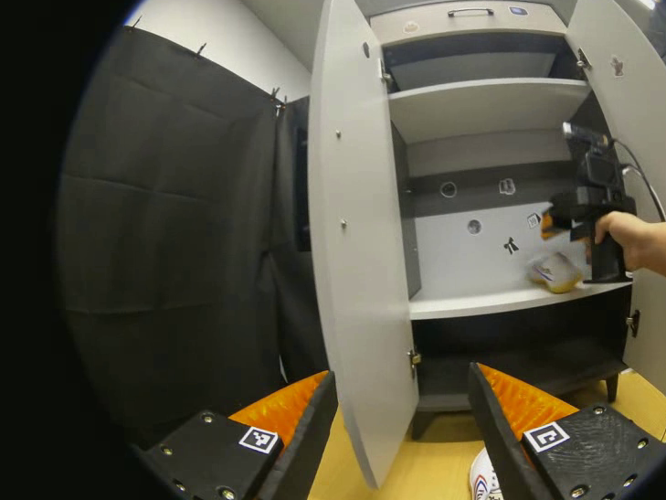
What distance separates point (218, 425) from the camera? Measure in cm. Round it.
9 centimetres

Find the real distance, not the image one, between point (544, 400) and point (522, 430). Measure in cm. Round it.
2 centimetres

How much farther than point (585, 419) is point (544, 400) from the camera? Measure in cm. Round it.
3 centimetres

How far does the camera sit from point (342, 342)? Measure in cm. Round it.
25 centimetres

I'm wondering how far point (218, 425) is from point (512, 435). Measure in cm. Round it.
11 centimetres

